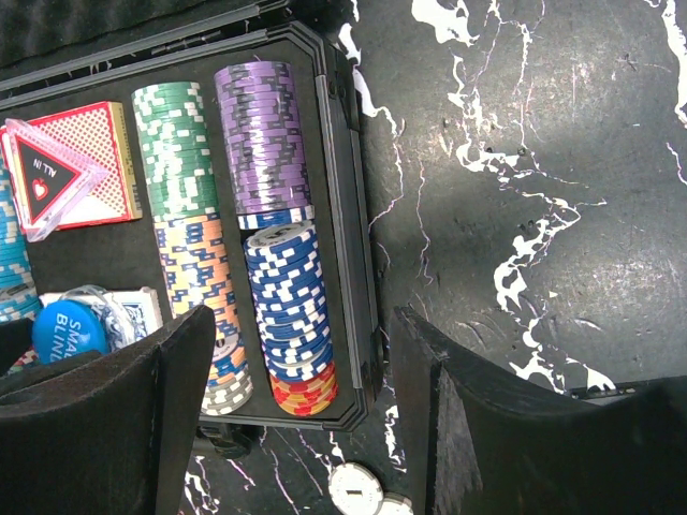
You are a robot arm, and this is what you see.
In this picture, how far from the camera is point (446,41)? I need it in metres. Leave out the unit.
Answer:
0.243
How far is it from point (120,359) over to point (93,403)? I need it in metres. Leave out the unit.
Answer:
0.026
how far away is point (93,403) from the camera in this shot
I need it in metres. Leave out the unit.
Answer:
0.071
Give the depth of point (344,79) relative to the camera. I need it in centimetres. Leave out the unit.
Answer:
24.0
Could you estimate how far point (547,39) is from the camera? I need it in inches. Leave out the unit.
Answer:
9.0
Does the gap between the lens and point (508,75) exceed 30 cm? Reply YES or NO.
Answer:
NO
